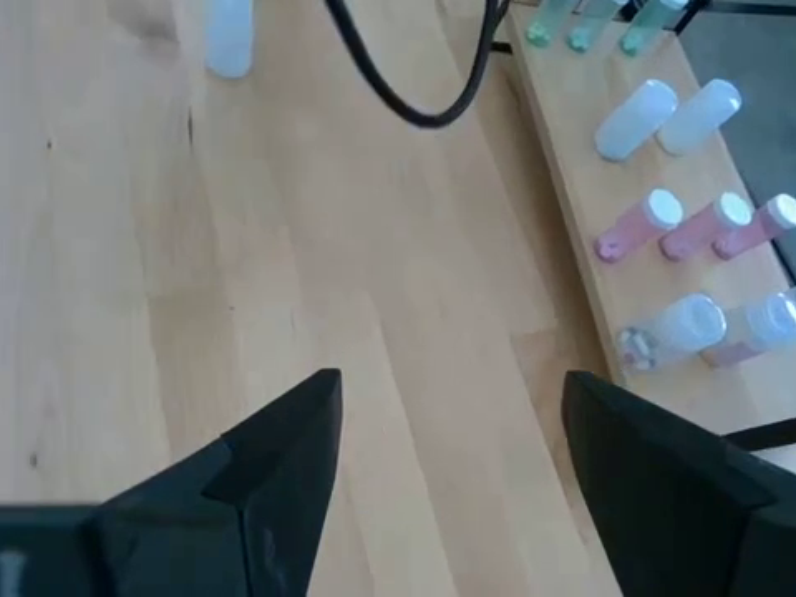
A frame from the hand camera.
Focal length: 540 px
<question>Is the white translucent bottle at (x=660, y=340) left or right of the robot hand?</question>
<answer>right</answer>
<question>How far forward, along the gripper's axis, is the white translucent bottle at (x=660, y=340) from the tips of the jaws? No need to be exact.</question>
<answer>0.22m</answer>
